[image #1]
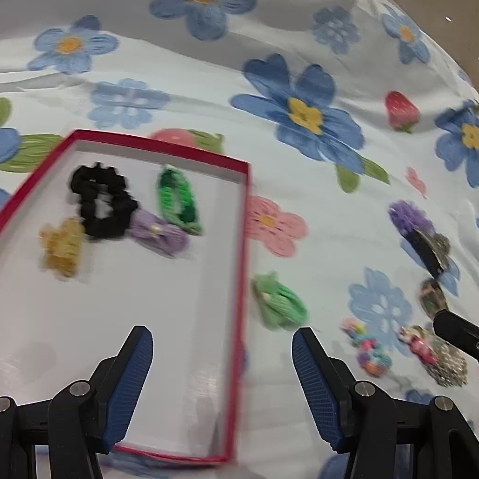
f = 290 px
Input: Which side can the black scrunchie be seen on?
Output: left
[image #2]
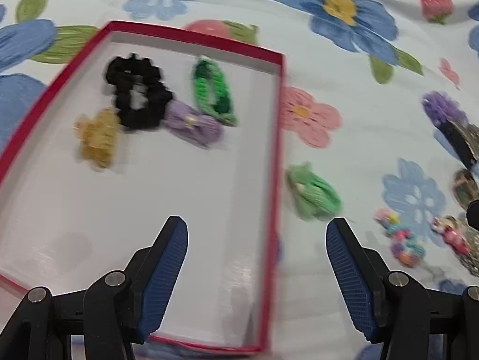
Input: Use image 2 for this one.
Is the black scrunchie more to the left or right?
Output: left
